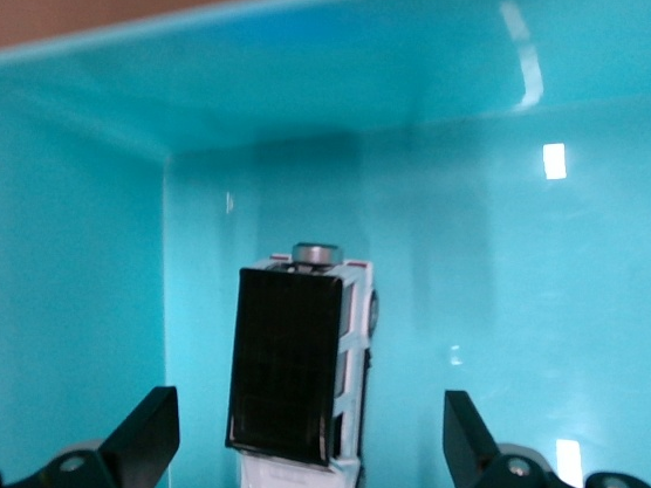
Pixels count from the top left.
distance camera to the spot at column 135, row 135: 23 cm
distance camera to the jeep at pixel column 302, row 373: 17 cm
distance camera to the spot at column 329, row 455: 17 cm
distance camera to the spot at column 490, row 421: 20 cm
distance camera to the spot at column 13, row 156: 18 cm
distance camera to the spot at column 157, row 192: 25 cm
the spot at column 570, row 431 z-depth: 19 cm
